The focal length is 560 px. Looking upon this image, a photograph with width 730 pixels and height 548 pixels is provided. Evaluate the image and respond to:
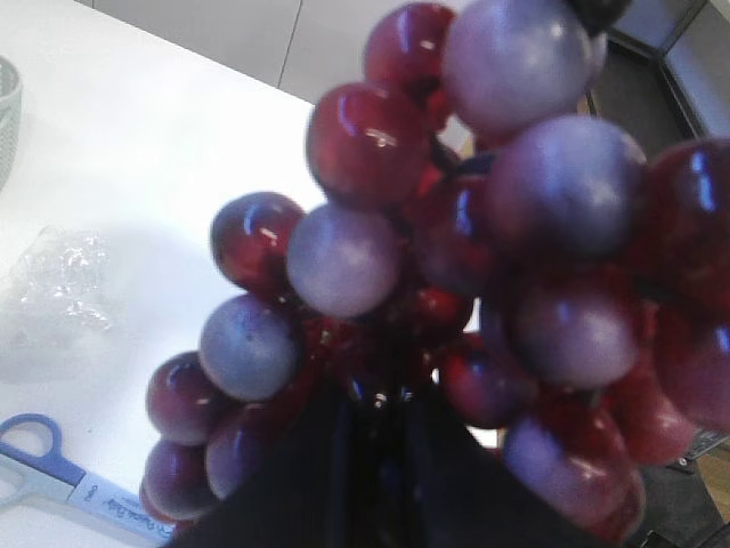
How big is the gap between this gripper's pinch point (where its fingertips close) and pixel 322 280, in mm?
39

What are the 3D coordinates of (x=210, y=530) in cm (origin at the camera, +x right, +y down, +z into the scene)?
(-1.8, 3.1, 6.4)

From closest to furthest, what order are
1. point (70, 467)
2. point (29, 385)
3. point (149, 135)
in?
point (70, 467)
point (29, 385)
point (149, 135)

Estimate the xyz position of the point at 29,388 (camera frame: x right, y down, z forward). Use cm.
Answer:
(-19.2, 7.6, 32.3)

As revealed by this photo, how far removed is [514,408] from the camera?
100 millimetres

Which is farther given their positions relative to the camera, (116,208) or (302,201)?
(302,201)

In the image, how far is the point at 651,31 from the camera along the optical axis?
3058mm

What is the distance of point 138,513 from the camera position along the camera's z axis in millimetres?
295

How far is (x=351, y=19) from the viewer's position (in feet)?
2.703

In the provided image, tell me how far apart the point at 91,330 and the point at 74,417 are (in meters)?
0.059

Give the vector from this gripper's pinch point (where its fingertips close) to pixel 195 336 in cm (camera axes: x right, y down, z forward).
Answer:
(-11.8, 2.4, 26.4)

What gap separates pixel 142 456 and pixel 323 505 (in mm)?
290

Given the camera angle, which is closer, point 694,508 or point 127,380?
point 127,380

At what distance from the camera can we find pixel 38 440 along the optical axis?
0.305m

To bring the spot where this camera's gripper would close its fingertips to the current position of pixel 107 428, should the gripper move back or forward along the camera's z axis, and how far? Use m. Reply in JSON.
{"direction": "forward", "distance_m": 0.203}

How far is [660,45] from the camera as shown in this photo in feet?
9.891

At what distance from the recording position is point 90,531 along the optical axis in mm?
288

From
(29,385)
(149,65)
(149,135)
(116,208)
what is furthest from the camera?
(149,65)

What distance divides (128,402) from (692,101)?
10.345 feet

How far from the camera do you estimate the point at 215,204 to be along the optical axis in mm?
472

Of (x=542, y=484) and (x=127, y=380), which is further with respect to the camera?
(x=127, y=380)

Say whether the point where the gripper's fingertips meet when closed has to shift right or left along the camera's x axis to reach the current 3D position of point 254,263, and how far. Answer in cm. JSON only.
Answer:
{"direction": "left", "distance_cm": 2.3}

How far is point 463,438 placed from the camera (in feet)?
0.285

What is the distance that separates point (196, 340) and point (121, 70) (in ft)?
1.031

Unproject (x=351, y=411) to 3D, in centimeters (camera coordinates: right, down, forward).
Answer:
(-0.2, 2.8, 10.1)

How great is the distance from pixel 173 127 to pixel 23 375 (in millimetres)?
269

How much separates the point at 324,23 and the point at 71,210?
530mm
